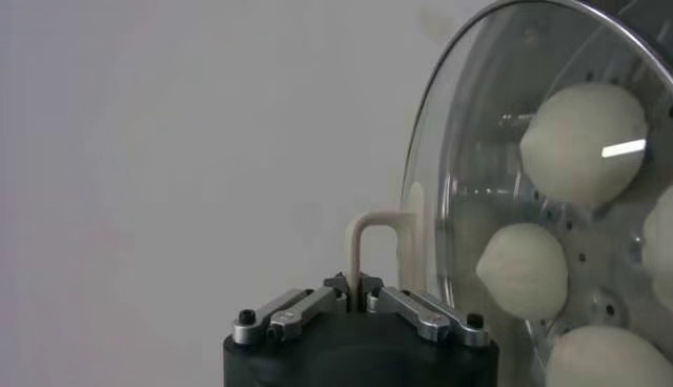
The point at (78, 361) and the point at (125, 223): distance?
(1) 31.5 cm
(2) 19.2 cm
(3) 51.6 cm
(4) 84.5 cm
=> 2
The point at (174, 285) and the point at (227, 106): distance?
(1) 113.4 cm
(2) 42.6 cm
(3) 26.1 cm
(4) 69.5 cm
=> 3
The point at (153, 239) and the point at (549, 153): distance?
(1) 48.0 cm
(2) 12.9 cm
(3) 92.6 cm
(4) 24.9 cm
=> 1
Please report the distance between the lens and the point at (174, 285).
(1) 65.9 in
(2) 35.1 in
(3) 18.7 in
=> 3
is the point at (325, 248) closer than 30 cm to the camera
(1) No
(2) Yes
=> 1
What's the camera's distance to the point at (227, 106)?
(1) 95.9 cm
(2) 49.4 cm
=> 2
